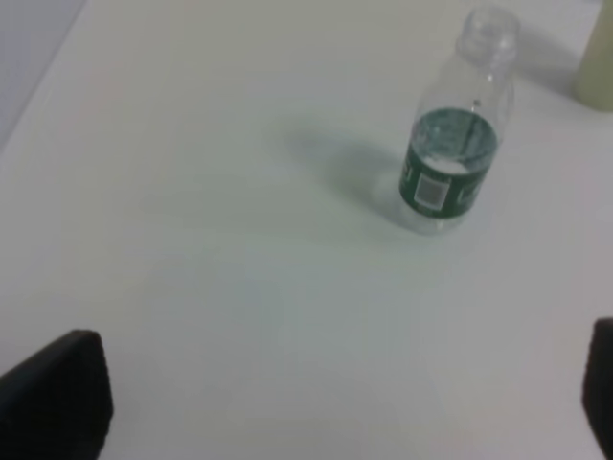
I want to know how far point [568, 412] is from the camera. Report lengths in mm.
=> 347 mm
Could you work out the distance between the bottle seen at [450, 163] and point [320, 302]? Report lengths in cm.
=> 12.5 cm
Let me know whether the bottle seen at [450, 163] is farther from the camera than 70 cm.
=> No
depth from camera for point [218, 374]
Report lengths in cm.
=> 35.9 cm
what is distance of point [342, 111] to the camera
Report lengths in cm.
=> 52.2 cm
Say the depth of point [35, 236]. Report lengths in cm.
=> 42.7 cm
